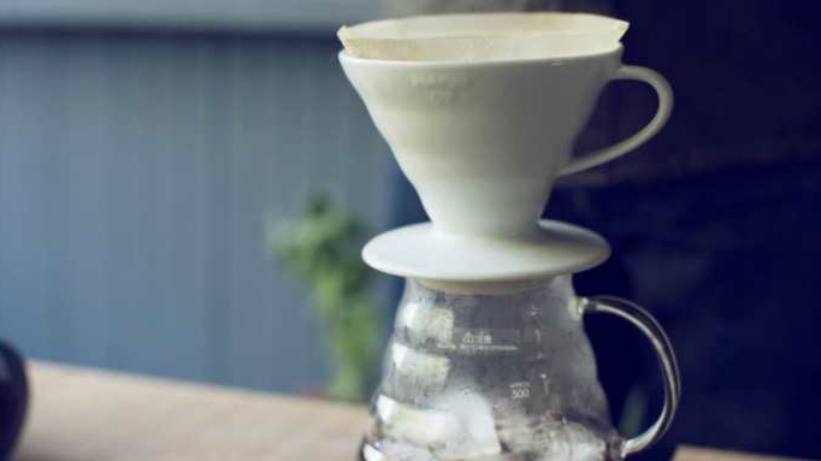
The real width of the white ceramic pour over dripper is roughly 11.5 cm.
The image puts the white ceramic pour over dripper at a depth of 70.0 cm.
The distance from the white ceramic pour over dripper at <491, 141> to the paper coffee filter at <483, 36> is 5.3 cm.
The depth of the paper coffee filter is 72.6 cm.
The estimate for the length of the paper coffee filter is 11.6 cm.
